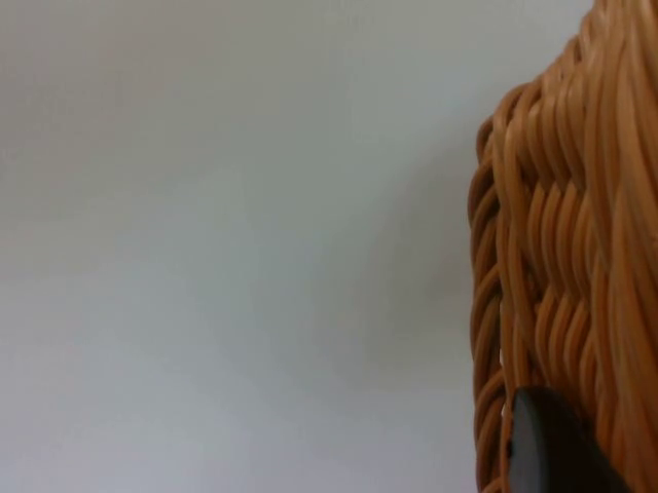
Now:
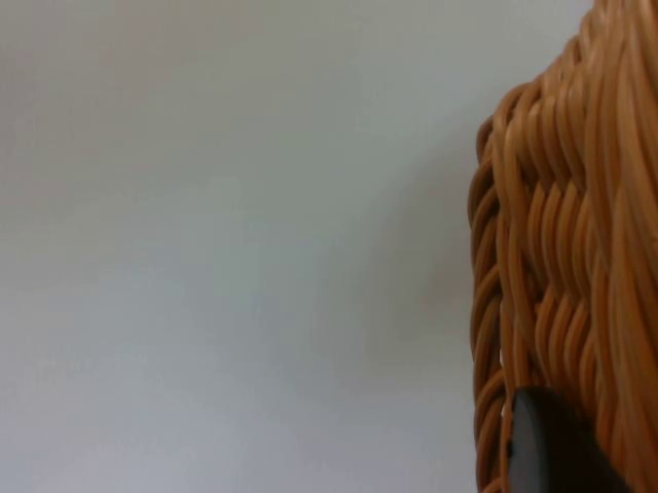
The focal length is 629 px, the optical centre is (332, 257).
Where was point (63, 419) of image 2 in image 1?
[63, 414]
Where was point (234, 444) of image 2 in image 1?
[236, 438]
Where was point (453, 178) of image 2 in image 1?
[454, 171]
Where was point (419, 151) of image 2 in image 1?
[420, 144]
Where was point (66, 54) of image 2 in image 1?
[63, 48]
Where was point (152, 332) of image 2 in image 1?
[152, 327]
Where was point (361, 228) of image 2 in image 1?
[361, 222]
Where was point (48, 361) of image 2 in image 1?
[48, 356]
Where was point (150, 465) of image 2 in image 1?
[151, 460]
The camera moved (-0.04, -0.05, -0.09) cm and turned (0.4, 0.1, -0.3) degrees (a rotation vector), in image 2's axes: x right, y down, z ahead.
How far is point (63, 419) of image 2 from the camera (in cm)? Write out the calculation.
In image 1: (63, 414)
Lens distortion: small
Without the rotation = (63, 414) rotated by (-0.4, -0.1, 0.3) degrees = (60, 417)
Disparity in x = 60 - 63 = -3 px, too small to triangulate
Depth: about 21.6 cm
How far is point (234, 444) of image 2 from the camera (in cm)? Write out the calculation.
In image 1: (236, 438)
Lens distortion: small
Without the rotation = (236, 438) rotated by (-0.4, -0.1, 0.3) degrees = (234, 442)
Disparity in y = 442 - 444 = -2 px, too small to triangulate
Depth: about 24.6 cm
